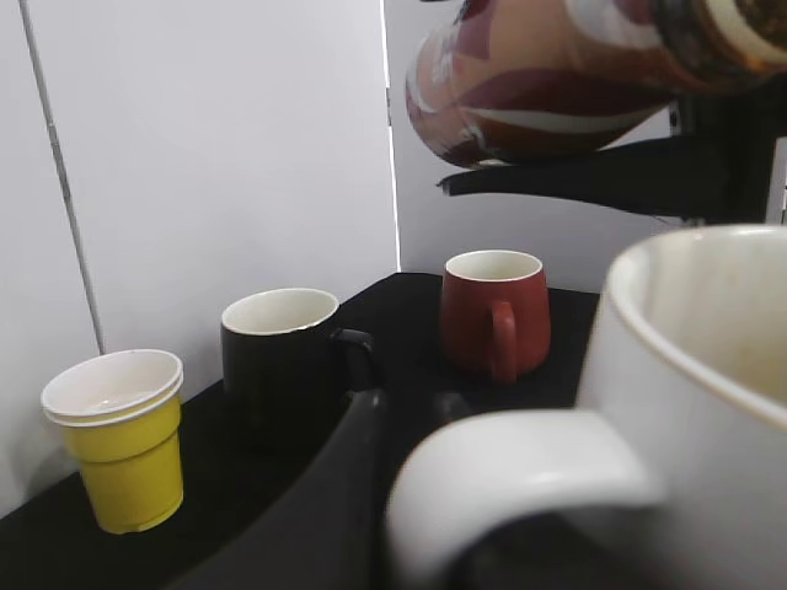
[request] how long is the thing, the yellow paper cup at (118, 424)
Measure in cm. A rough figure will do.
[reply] Roughly 10 centimetres at its longest.
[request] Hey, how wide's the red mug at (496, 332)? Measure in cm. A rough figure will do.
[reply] That'd be about 9 centimetres.
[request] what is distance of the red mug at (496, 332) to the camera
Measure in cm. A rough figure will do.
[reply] Roughly 46 centimetres.
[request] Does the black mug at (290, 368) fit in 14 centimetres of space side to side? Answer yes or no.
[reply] Yes.
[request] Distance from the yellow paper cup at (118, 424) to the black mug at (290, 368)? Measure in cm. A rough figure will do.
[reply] My estimate is 11 centimetres.
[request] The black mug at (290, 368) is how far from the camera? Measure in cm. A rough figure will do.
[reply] That's 40 centimetres.
